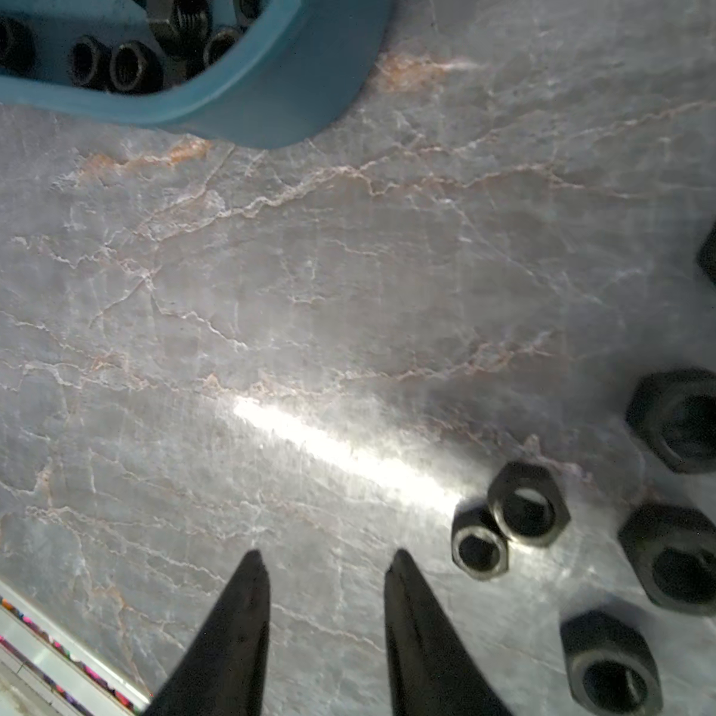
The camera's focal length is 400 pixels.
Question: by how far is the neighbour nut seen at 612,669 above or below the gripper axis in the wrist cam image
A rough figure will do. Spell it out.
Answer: Five centimetres down

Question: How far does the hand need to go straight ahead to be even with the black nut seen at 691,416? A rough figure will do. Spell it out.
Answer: Three centimetres

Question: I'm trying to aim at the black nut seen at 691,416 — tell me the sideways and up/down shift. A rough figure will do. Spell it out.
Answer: Ten centimetres to the right / two centimetres up

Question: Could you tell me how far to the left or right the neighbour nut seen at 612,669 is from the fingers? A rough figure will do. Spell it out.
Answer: Nine centimetres to the right

